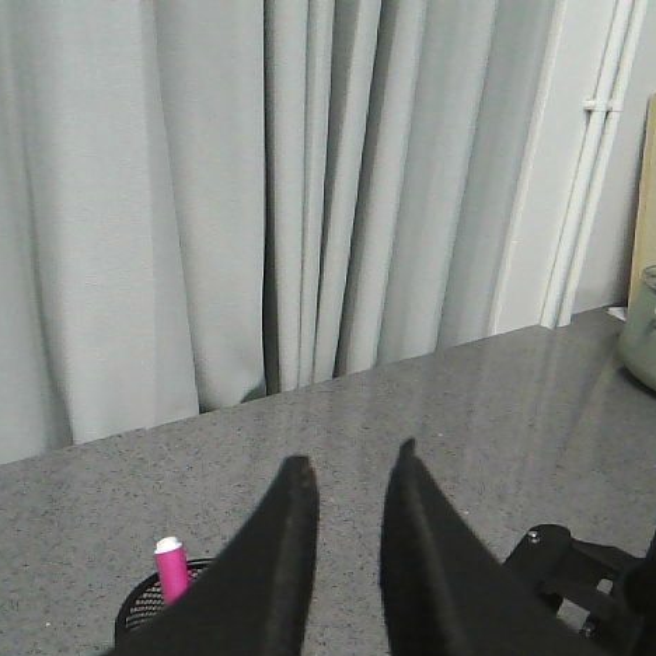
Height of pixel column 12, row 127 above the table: 28 cm
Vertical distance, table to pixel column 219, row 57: 35 cm
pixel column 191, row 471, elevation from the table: 0 cm
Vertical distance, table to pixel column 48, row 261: 17 cm
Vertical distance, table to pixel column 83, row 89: 32 cm
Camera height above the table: 38 cm
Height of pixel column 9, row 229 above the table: 20 cm
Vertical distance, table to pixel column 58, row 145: 27 cm
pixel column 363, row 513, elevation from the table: 0 cm
